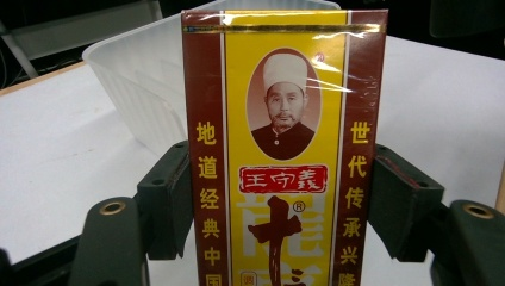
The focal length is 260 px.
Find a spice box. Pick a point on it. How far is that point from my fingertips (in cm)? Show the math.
Where the fingertips would meet: pixel (274, 160), depth ≈ 11.4 cm
Spice box: pixel (284, 148), depth ≈ 7.4 cm
Forward = object depth - fingertip depth = 7.4 - 11.4 = -4.0 cm
Right of the fingertips ≈ -0.1 cm
Down from the fingertips ≈ -0.6 cm
Total distance = √(forward² + right² + down²) = √((-4.0)² + (-0.1)² + (-0.6)²) = 4.0 cm
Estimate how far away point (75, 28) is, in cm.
140.2
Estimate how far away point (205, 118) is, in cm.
7.4
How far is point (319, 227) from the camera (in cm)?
7.9
